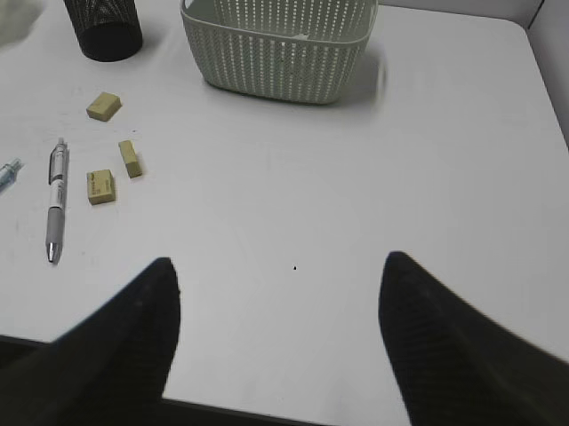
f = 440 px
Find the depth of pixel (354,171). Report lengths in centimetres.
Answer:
44.8 centimetres.
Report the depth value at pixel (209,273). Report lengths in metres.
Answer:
0.369 metres.
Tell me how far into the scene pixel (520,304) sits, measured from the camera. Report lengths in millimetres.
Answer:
367 millimetres.
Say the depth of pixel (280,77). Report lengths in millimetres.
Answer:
473 millimetres.
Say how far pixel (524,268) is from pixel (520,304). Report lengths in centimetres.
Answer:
3.7 centimetres.
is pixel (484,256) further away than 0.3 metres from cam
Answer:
Yep.
